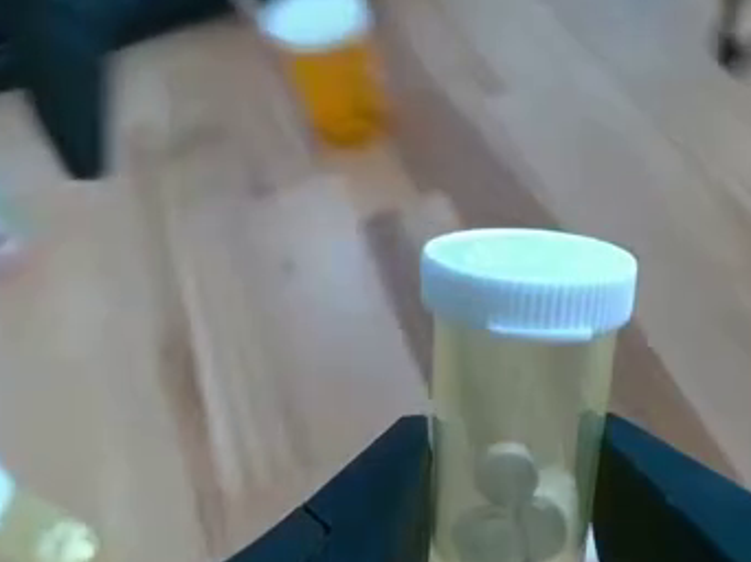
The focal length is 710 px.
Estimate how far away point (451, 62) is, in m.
0.398
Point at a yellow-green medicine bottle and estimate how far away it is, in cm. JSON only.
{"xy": [528, 288], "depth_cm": 8.3}
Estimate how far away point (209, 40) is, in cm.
44.6
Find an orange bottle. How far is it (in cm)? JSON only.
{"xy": [317, 20], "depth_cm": 32.6}
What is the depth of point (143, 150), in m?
0.397
